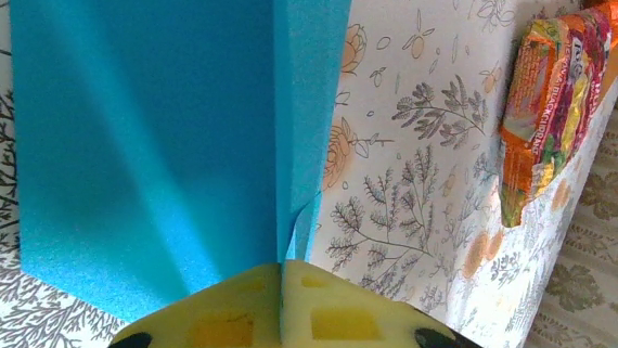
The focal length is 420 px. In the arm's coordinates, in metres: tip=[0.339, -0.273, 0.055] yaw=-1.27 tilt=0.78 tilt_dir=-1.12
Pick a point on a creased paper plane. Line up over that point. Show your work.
Creased paper plane: at (174, 85)
Spot straight below the gripper: (197, 225)
Error right in the image ≈ -0.003 m
Error up in the image ≈ 0.040 m
Image right, in the arm's axes = (cos(yaw), sin(yaw)) = (cos(-1.27), sin(-1.27)) = (0.296, -0.955)
Image up, in the arm's axes = (-sin(yaw), cos(yaw)) = (0.955, 0.296)
Move = error right × image right + error up × image up = -0.003 × (0.296, -0.955) + 0.040 × (0.955, 0.296) = (0.037, 0.015) m
Goal = tip + move = (0.339, -0.273) + (0.037, 0.015) = (0.376, -0.258) m
Distance to move = √(0.037² + 0.015²) = 0.040 m
Already lined up (within 0.02 m)? 0.040 ≥ 0.02, so no
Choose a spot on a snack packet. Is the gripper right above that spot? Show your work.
Snack packet: at (542, 117)
Spot straight below the gripper: (197, 225)
Error right in the image ≈ 0.224 m
Error up in the image ≈ -0.018 m (as if seen from straight overhead; perspective puts the point's pixel above the landing spot)
Image right, in the arm's axes = (cos(yaw), sin(yaw)) = (cos(-1.27), sin(-1.27)) = (0.296, -0.955)
Image up, in the arm's axes = (-sin(yaw), cos(yaw)) = (0.955, 0.296)
Move = error right × image right + error up × image up = 0.224 × (0.296, -0.955) + (-0.018) × (0.955, 0.296) = (0.049, -0.219) m
Goal = tip + move = (0.339, -0.273) + (0.049, -0.219) = (0.388, -0.492) m
Distance to move = √(0.049² + (-0.219)²) = 0.224 m
Lined up (within 0.02 m)? 0.224 ≥ 0.02, so no
